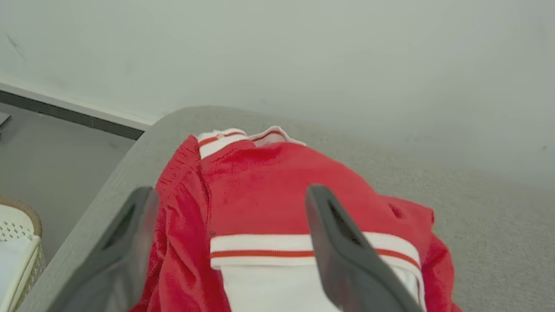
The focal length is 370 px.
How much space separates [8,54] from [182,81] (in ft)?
1.212

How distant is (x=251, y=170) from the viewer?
0.734 ft

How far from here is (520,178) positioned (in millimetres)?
675

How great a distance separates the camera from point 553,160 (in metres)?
0.642

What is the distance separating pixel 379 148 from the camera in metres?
0.410

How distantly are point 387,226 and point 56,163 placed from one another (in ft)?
2.330

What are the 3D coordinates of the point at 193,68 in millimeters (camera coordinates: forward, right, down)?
(620, -145, -150)

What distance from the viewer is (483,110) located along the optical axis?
596mm

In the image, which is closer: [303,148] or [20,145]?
[303,148]

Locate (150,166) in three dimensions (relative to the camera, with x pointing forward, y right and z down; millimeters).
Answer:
(331, -118, 11)

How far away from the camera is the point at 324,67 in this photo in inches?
22.96

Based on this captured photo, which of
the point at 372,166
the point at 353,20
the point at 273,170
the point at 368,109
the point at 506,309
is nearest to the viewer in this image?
the point at 273,170

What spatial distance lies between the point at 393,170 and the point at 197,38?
0.368 meters

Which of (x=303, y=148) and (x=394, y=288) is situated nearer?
(x=394, y=288)

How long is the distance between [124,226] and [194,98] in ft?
1.989

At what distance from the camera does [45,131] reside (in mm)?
750

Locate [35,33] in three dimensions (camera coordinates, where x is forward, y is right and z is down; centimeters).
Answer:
(61.2, -44.2, -22.5)

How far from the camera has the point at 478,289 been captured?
296 millimetres

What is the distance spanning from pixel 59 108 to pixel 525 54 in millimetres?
823

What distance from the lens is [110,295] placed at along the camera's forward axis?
0.225ft

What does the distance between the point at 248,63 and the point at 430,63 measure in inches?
10.45

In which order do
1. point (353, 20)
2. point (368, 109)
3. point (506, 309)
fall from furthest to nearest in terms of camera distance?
point (368, 109), point (353, 20), point (506, 309)

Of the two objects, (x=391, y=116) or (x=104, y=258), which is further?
(x=391, y=116)
